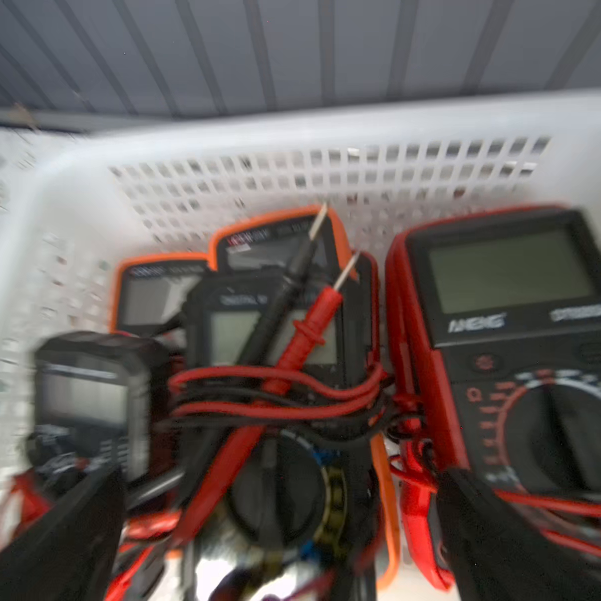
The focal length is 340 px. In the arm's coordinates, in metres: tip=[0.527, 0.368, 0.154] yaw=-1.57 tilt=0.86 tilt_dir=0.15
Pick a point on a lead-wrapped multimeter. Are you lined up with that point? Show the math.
Lead-wrapped multimeter: pixel (275, 499)
Going straight down, the gripper lands at: (306, 473)
Error right in the image: about -0.014 m
Error up in the image: about -0.009 m
Image right, in the arm's axes = (cos(yaw), sin(yaw)) = (cos(-1.57), sin(-1.57)) = (0.001, -1.000)
Image up, in the arm's axes = (-sin(yaw), cos(yaw)) = (1.000, 0.001)
Move = error right * image right + error up * image up = -0.014 * (0.001, -1.000) + (-0.009) * (1.000, 0.001) = (-0.009, 0.014) m
Goal = tip + move = (0.527, 0.368) + (-0.009, 0.014) = (0.518, 0.382) m
Length of the move = sqrt((-0.009)^2 + 0.014^2) = 0.017 m
Lined up (within 0.02 m)? 0.017 < 0.02, so yes
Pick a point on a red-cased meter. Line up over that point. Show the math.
Red-cased meter: pixel (536, 363)
Going straight down, the gripper lands at: (306, 473)
Error right in the image: about 0.091 m
Error up in the image: about 0.039 m
Image right, in the arm's axes = (cos(yaw), sin(yaw)) = (cos(-1.57), sin(-1.57)) = (0.001, -1.000)
Image up, in the arm's axes = (-sin(yaw), cos(yaw)) = (1.000, 0.001)
Move = error right * image right + error up * image up = 0.091 * (0.001, -1.000) + 0.039 * (1.000, 0.001) = (0.039, -0.091) m
Goal = tip + move = (0.527, 0.368) + (0.039, -0.091) = (0.566, 0.277) m
Length of the move = sqrt(0.039^2 + (-0.091)^2) = 0.099 m
Lined up before moving (within 0.02 m)? 0.099 >= 0.02, so no
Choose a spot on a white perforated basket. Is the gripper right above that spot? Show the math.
White perforated basket: pixel (338, 120)
Going straight down, the gripper lands at: (306, 473)
Error right in the image: about 0.021 m
Error up in the image: about 0.165 m
Image right, in the arm's axes = (cos(yaw), sin(yaw)) = (cos(-1.57), sin(-1.57)) = (0.001, -1.000)
Image up, in the arm's axes = (-sin(yaw), cos(yaw)) = (1.000, 0.001)
Move = error right * image right + error up * image up = 0.021 * (0.001, -1.000) + 0.165 * (1.000, 0.001) = (0.165, -0.021) m
Goal = tip + move = (0.527, 0.368) + (0.165, -0.021) = (0.692, 0.347) m
Length of the move = sqrt(0.165^2 + (-0.021)^2) = 0.166 m
Lined up (within 0.02 m)? 0.166 >= 0.02, so no
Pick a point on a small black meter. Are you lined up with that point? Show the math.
Small black meter: pixel (94, 395)
Going straight down, the gripper lands at: (306, 473)
Error right in the image: about -0.093 m
Error up in the image: about 0.029 m
Image right, in the arm's axes = (cos(yaw), sin(yaw)) = (cos(-1.57), sin(-1.57)) = (0.001, -1.000)
Image up, in the arm's axes = (-sin(yaw), cos(yaw)) = (1.000, 0.001)
Move = error right * image right + error up * image up = -0.093 * (0.001, -1.000) + 0.029 * (1.000, 0.001) = (0.029, 0.093) m
Goal = tip + move = (0.527, 0.368) + (0.029, 0.093) = (0.556, 0.461) m
Length of the move = sqrt(0.029^2 + 0.093^2) = 0.097 m
Lined up (within 0.02 m)? 0.097 >= 0.02, so no
